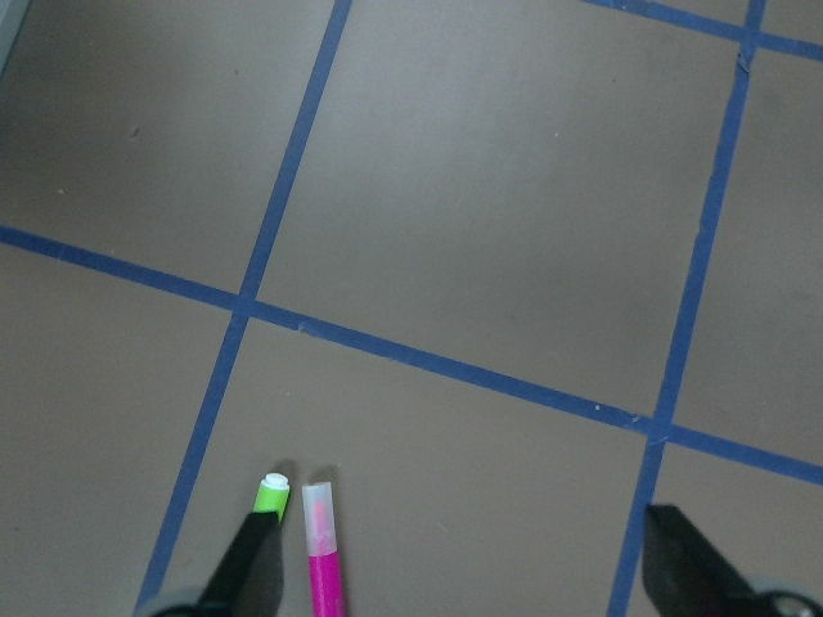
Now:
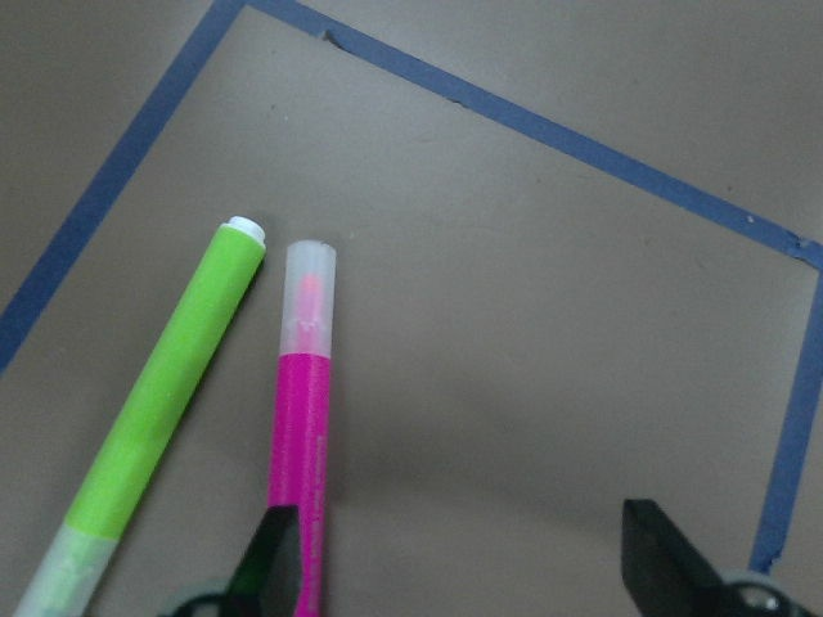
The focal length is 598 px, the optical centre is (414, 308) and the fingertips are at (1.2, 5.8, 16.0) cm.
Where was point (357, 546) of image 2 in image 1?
out of view
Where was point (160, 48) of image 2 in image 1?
[204, 361]
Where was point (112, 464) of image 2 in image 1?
out of view
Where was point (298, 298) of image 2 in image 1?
[314, 522]
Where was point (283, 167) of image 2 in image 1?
[291, 426]
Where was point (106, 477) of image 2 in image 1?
out of view
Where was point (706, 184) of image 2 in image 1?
[565, 386]
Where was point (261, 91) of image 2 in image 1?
[270, 377]
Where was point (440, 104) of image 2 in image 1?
[382, 362]
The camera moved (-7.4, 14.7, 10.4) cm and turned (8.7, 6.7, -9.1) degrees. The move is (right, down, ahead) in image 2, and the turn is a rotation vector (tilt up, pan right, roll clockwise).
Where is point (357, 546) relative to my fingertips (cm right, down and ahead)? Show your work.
Match in image 1: out of view, so can't triangulate
Depth by eye ≈ 17.5 cm
Right of the camera = (x - centre x) * depth / focal length = (357 - 414) * 17.5 / 598 = -1.7 cm
Down from the camera = (y - centre y) * depth / focal length = (546 - 308) * 17.5 / 598 = 7.0 cm
Offset = (right, down, depth) - fingertips = (-1.7, 7.0, 17.5) - (1.2, 5.8, 16.0) = (-2.9, 1.2, 1.5) cm
Between the fingers? maybe
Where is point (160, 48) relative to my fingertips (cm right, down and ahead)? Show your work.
Match in image 1: (204, 361)
Lens distortion: small
Corrected for the turn = (204, 361) rotated by (-8.7, -6.7, 9.1) degrees = (102, 417)
Disparity in y = 417 - 48 = 369 px
Pixels from centre = 417 - 308 = 109 px
Depth = (focal length * move down - pixels from centre * move ahead) / disparity = (598 * 14.7 - 109 * 10.4) / 369 = (8790.6 - 1133.6) / 369 = 7657 / 369 = 20.8 cm
Right of the camera = (x - centre x) * depth / focal length = (160 - 414) * 20.8 / 598 = -8.8 cm
Down from the camera = (y - centre y) * depth / focal length = (48 - 308) * 20.8 / 598 = -9.0 cm
Offset = (right, down, depth) - fingertips = (-8.8, -9.0, 20.8) - (1.2, 5.8, 16.0) = (-10.0, -14.8, 4.8) cm
Between the fingers? no
